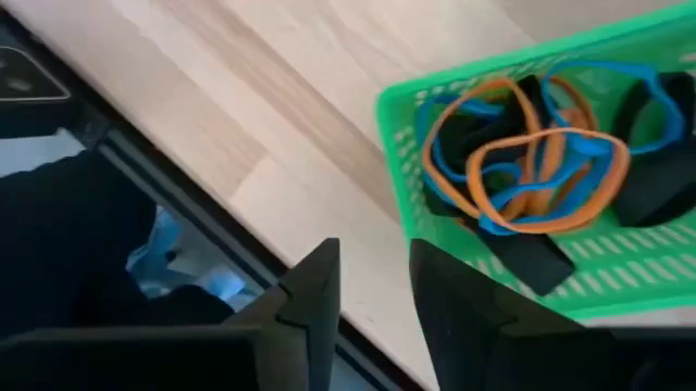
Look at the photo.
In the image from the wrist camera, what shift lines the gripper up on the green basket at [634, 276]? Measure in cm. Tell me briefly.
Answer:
Translate 11.8 cm right and 3.4 cm down.
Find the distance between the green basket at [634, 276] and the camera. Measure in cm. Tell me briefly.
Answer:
Around 15.6 cm.
